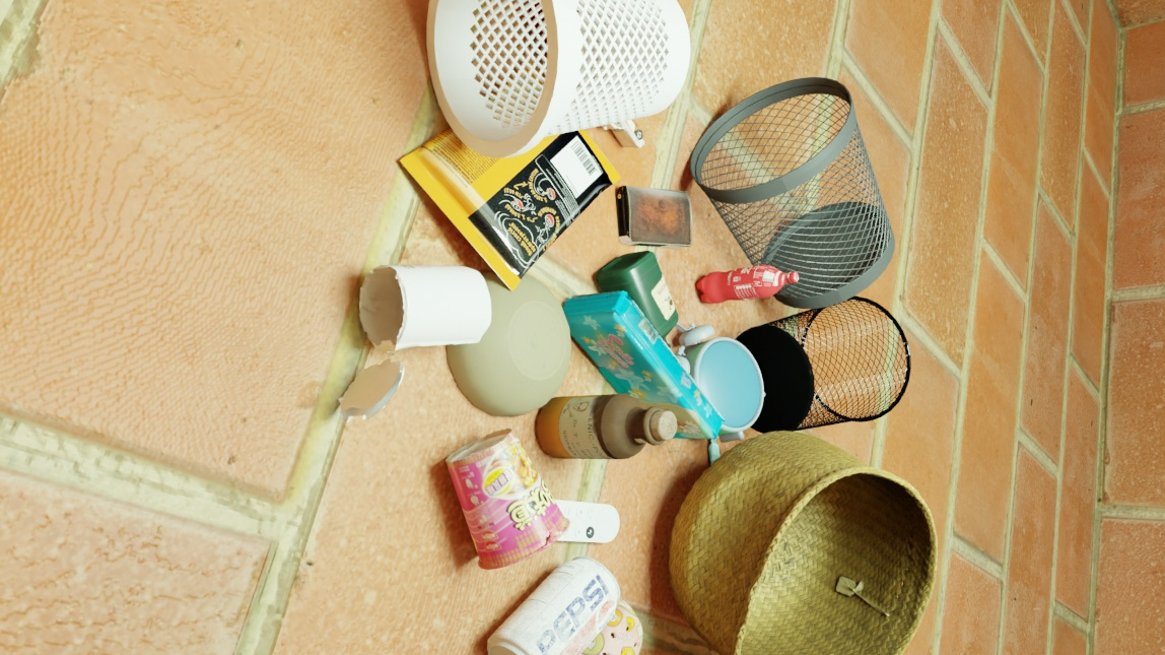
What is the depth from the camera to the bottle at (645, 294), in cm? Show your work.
Edges: (600, 267), (677, 323)
Actual span across the line of sight: about 11.1 cm
Apparent span = sqrt((677 - 600)^2 + (323 - 267)^2) = 95 px
Focal length: about 930 px
Distance = focal length * actual span / apparent span = 930 * 11.1 / 95 = 108.7 cm
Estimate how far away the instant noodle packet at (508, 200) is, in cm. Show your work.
Edges: (405, 153), (518, 284)
Actual span across the line of sight: about 17.8 cm
Apparent span = sqrt((518 - 405)^2 + (284 - 153)^2) = 173 px
Distance = focal length * actual span / apparent span = 930 * 17.8 / 173 = 95.7 cm
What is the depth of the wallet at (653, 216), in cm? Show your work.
Edges: (617, 216), (691, 216)
Actual span across the line of sight: about 9.2 cm
Apparent span = 691 - 617 = 74 px
Distance = focal length * actual span / apparent span = 930 * 9.2 / 74 = 115.6 cm
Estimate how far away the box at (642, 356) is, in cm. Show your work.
Edges: (582, 295), (699, 439)
Actual span across the line of sight: about 21.1 cm
Apparent span = sqrt((699 - 582)^2 + (439 - 295)^2) = 186 px
Distance = focal length * actual span / apparent span = 930 * 21.1 / 186 = 105.5 cm
